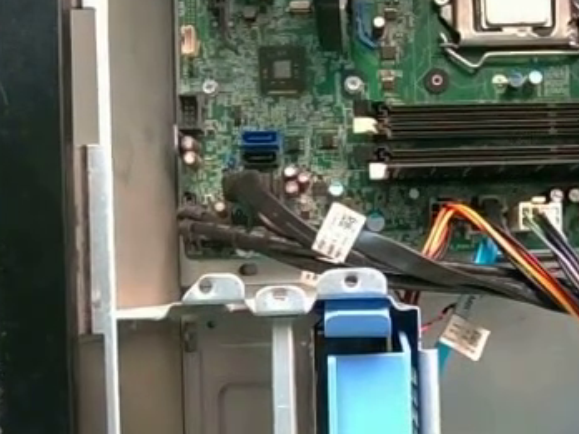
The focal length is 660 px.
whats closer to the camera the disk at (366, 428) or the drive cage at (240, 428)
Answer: The disk is closer to the camera.
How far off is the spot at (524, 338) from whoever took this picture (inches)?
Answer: 12.2 inches from the camera.
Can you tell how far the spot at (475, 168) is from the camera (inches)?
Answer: 11.2 inches from the camera.
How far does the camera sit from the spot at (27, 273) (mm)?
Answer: Its depth is about 153 millimeters.
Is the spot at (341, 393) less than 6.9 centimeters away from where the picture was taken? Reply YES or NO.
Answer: NO
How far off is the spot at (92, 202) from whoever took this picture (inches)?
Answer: Around 6.3 inches.
